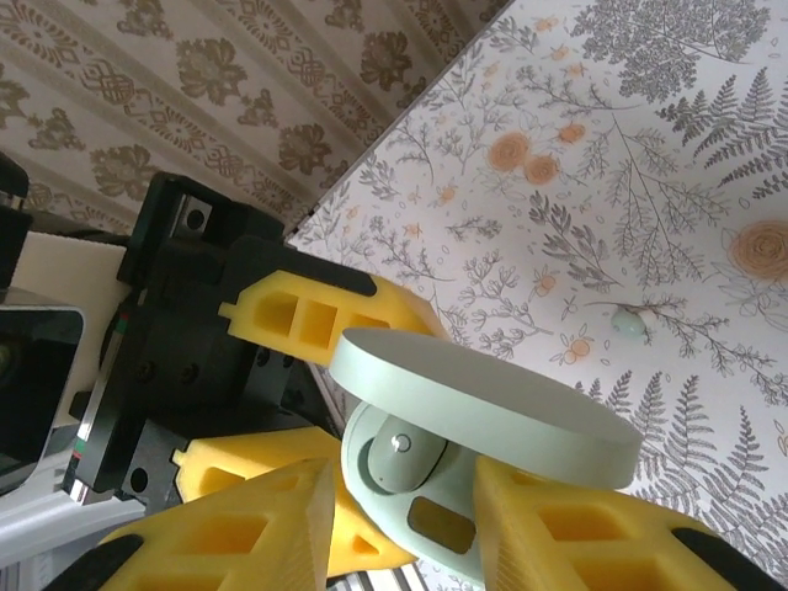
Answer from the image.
<question>What's the fingertip-to-target distance if the target is the earbud (mm)? Answer in a sentence.</question>
<answer>From the end effector fingertips to the earbud it is 11 mm.</answer>
<question>Robot, is the charging case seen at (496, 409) under 40 mm from your finger tips?</question>
<answer>Yes.</answer>
